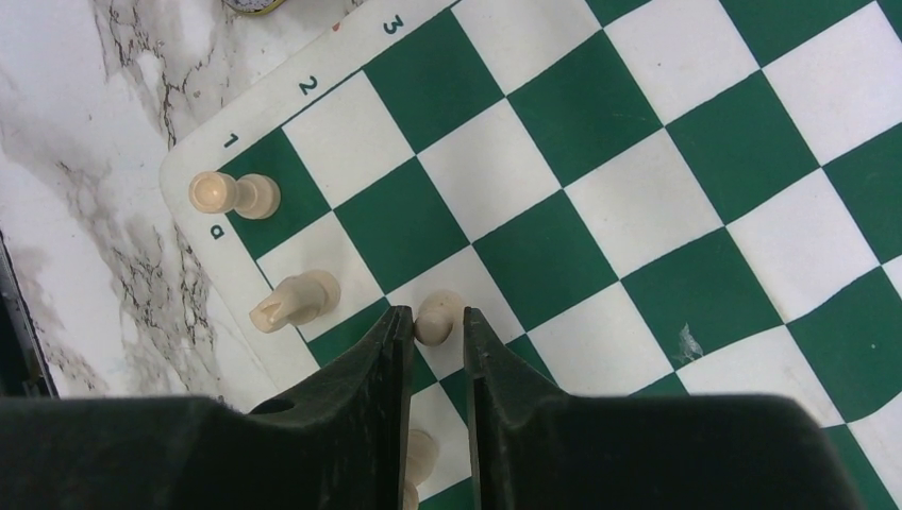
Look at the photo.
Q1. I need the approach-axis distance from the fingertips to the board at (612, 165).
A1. 41 mm

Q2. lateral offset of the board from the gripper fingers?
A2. right 58 mm

